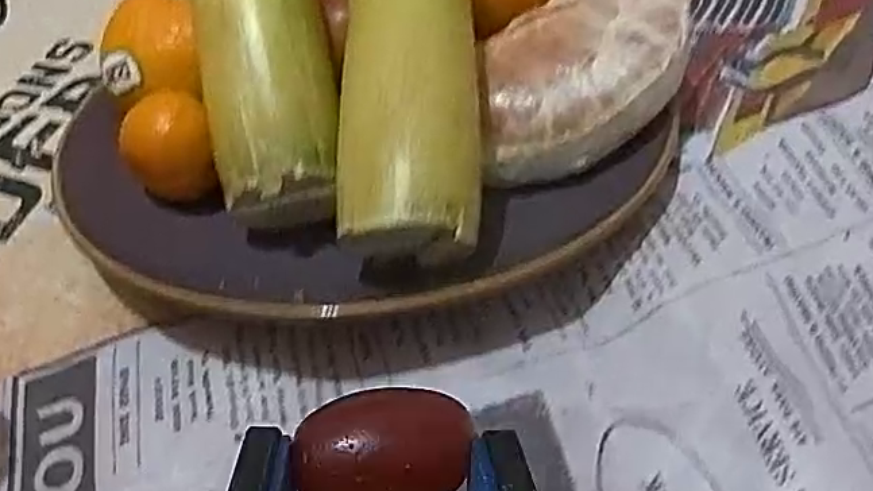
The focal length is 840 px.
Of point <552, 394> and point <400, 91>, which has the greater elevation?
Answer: It's point <400, 91>.
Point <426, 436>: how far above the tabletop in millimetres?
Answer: It's 69 mm up.
